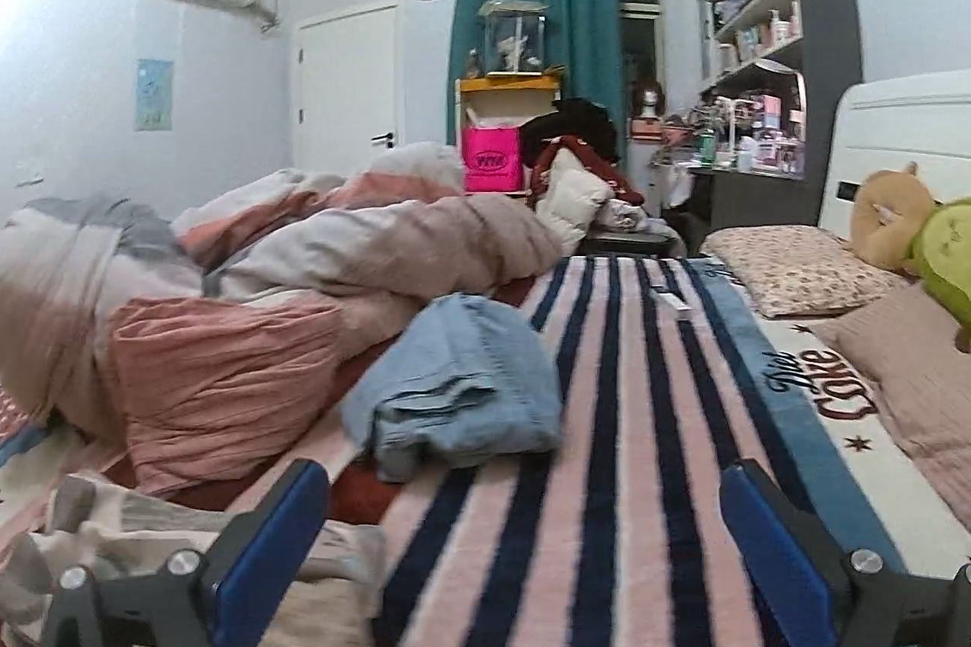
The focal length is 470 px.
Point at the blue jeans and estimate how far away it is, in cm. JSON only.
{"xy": [461, 385], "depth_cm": 45.1}
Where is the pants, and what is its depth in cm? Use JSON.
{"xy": [313, 639], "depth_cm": 16.6}
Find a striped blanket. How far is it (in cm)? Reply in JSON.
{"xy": [606, 500], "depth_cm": 41.7}
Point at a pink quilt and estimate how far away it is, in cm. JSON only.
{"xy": [225, 332], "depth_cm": 42.9}
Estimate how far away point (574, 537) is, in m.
0.369
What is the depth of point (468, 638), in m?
0.268
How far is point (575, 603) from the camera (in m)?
0.300
